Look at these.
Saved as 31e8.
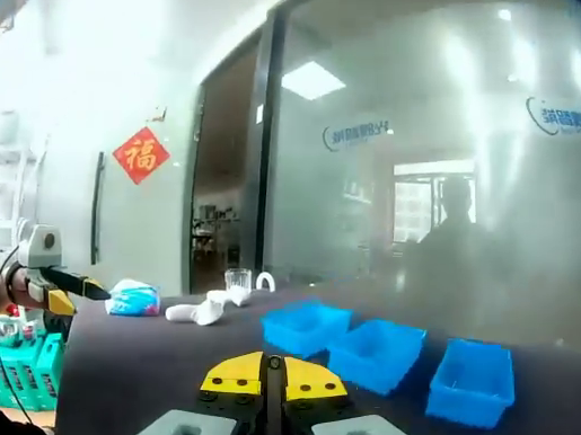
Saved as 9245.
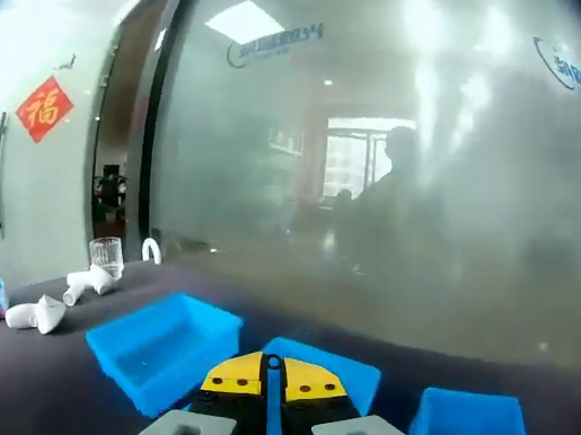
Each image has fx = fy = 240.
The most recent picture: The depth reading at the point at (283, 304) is 0.43 m.
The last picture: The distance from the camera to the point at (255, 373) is 0.08 m.
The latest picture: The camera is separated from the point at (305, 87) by 0.38 m.
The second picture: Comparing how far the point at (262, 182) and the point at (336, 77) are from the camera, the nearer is the point at (336, 77).
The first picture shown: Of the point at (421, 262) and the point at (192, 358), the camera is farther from the point at (421, 262).
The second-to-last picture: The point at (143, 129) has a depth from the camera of 1.45 m.
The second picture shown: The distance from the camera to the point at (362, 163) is 0.35 m.
